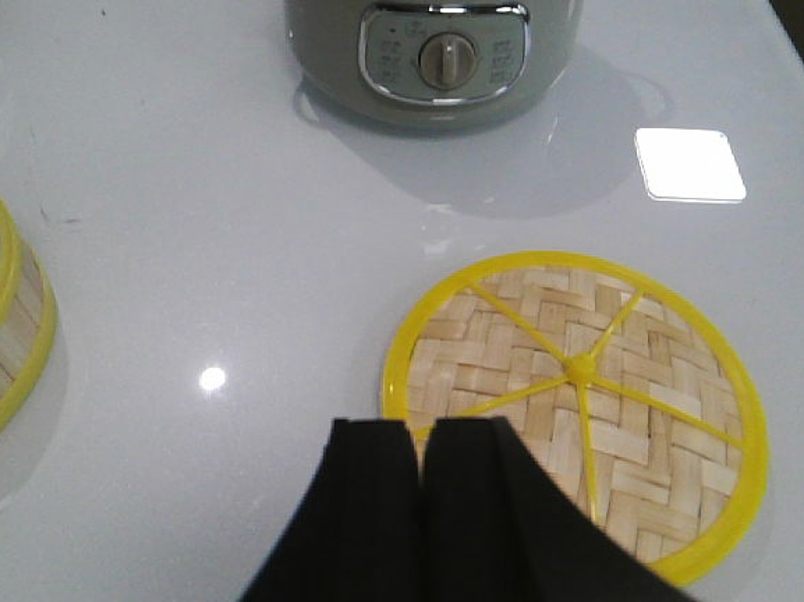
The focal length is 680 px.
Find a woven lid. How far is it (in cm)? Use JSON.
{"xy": [620, 388], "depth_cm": 38.4}
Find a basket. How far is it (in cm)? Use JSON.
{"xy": [14, 304], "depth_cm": 38.6}
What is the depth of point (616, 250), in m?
0.497
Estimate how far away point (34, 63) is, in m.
0.597
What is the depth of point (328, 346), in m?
0.435
